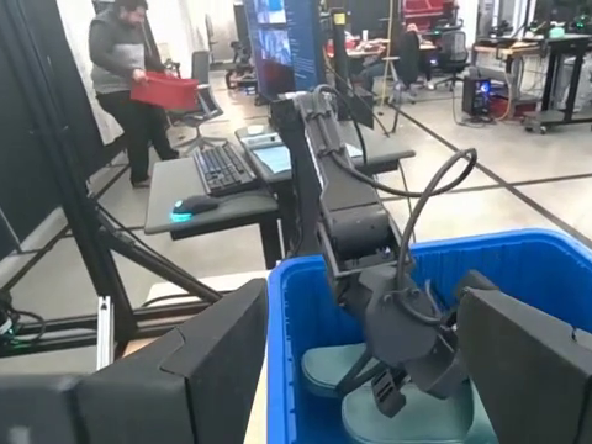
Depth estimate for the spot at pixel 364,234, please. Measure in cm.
It's 39.2 centimeters away.
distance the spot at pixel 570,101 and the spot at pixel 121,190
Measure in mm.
I'd say 4735 millimeters.
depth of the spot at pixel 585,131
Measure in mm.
It's roughly 4040 millimeters from the lens.
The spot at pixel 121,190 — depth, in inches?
The spot at pixel 121,190 sits about 152.2 inches away.
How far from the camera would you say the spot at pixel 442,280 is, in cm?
That's 59.2 centimeters.
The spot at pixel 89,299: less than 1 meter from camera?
no
